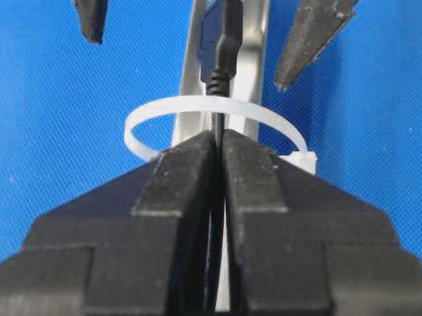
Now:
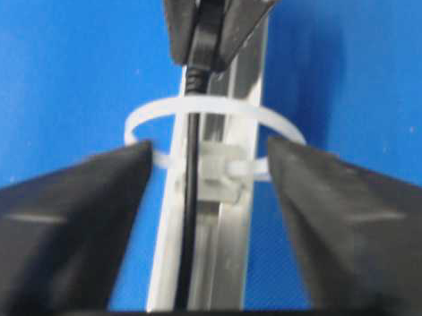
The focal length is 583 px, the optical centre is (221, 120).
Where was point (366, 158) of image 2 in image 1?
[365, 158]
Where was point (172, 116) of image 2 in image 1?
[172, 116]
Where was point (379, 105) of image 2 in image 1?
[378, 104]
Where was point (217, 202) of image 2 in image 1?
hidden
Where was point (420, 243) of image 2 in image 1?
on the gripper
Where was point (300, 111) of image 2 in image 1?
[299, 110]
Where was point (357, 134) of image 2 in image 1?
[357, 134]
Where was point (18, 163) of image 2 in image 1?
[17, 163]
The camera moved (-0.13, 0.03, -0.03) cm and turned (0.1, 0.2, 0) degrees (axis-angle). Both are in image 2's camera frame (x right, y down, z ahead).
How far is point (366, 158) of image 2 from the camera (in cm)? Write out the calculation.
In image 1: (365, 158)
Lens distortion: small
With the camera's turn undone = (365, 158) rotated by (-0.1, -0.2, 0) degrees = (363, 159)
Disparity in x = 363 − 366 = -3 px, too small to triangulate
Depth ≈ 23.2 cm
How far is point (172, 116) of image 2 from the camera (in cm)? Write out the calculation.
In image 1: (172, 116)
Lens distortion: small
With the camera's turn undone = (172, 116) rotated by (-0.1, -0.2, 0) degrees = (170, 117)
Disparity in x = 170 − 172 = -2 px, too small to triangulate
Depth ≈ 23.5 cm
